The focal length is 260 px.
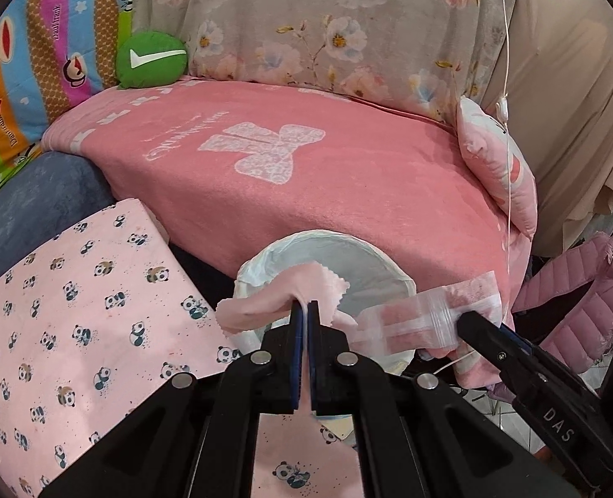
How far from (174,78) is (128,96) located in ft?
0.86

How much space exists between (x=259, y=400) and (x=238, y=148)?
19.24 inches

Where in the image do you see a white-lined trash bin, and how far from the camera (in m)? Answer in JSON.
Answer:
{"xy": [369, 270], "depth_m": 0.403}

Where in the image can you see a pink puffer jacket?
[592, 318]

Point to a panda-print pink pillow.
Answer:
(73, 312)

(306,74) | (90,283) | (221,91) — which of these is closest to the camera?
(90,283)

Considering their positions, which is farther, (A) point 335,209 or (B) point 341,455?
(A) point 335,209

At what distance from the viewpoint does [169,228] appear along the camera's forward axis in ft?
1.73

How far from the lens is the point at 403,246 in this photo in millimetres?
379

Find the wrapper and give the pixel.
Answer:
[423, 316]

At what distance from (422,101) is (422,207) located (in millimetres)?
564

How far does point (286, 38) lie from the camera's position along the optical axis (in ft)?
2.27

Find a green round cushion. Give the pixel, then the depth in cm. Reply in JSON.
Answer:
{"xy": [152, 60], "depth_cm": 71.8}

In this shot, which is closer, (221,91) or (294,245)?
(294,245)

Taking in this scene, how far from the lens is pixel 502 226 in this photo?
0.57 metres

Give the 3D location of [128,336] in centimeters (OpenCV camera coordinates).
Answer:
(-21.6, 10.8, 24.4)

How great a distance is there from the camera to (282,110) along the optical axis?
2.134ft

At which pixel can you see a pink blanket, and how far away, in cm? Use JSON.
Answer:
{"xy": [302, 170], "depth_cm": 45.3}

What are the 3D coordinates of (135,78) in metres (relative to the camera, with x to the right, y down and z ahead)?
(-0.737, -0.723, 0.728)

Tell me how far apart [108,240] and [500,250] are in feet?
2.38

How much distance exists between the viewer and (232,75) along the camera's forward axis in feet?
2.90

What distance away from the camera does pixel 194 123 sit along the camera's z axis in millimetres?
544

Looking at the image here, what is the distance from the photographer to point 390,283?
0.38m
